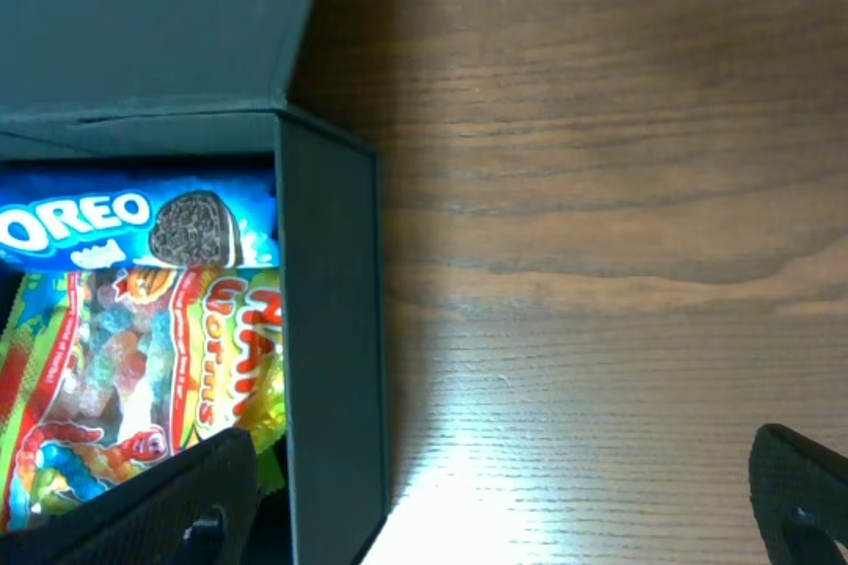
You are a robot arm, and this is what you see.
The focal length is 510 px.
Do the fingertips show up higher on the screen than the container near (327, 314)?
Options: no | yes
no
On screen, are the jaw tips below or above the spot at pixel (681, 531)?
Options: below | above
above
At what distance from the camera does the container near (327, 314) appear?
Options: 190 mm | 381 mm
190 mm
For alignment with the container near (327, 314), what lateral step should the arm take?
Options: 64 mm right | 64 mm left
64 mm left
